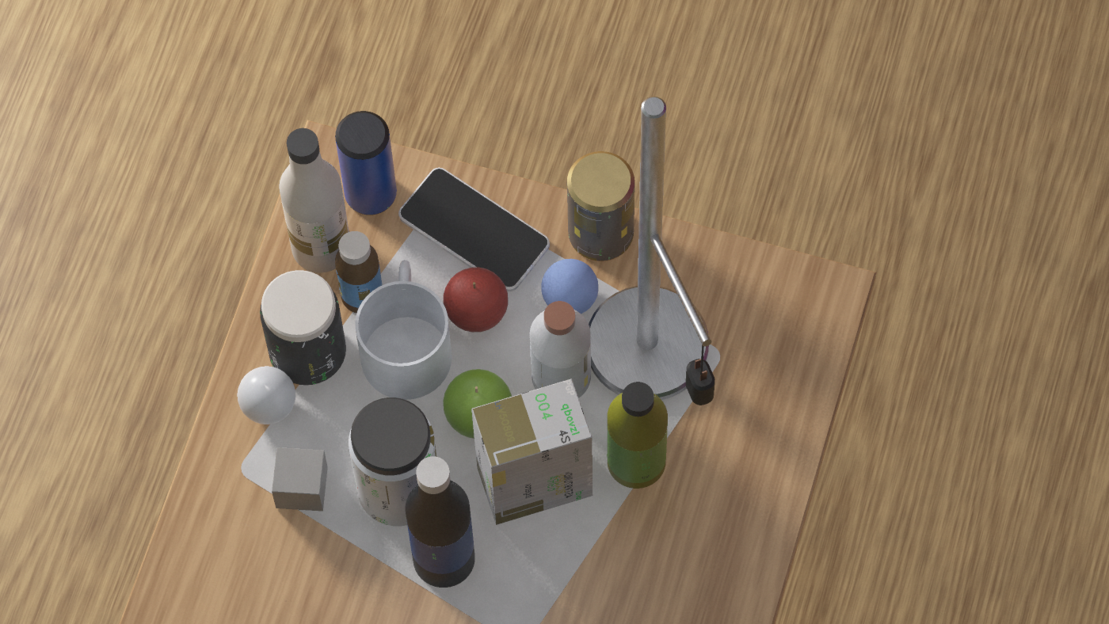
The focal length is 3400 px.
the phone depth from viewpoint: 3.41 meters.
required jaw opening for the phone: 0.07 meters.
est. length of the phone: 0.15 meters.
